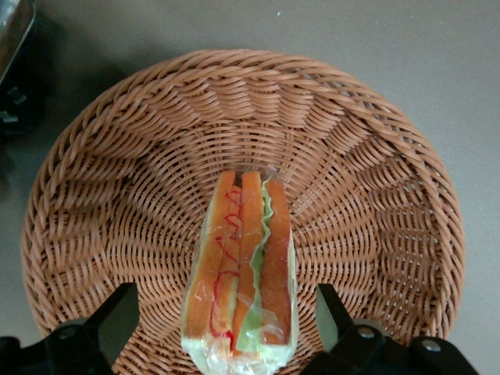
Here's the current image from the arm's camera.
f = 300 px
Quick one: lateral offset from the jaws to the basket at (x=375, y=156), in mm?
About 93 mm right.

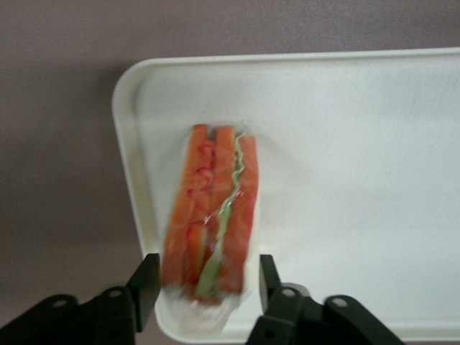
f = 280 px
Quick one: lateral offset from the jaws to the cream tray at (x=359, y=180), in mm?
About 112 mm right.

